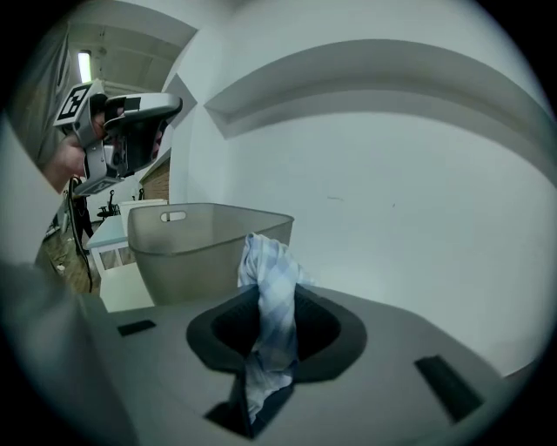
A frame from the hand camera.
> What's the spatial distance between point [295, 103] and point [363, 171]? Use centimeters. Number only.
36.2
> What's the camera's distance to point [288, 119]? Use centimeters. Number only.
42.8
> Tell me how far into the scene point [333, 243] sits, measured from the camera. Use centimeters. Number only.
40.8
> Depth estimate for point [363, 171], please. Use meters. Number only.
0.332
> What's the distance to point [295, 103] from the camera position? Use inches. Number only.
15.8
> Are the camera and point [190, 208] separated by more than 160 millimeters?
yes
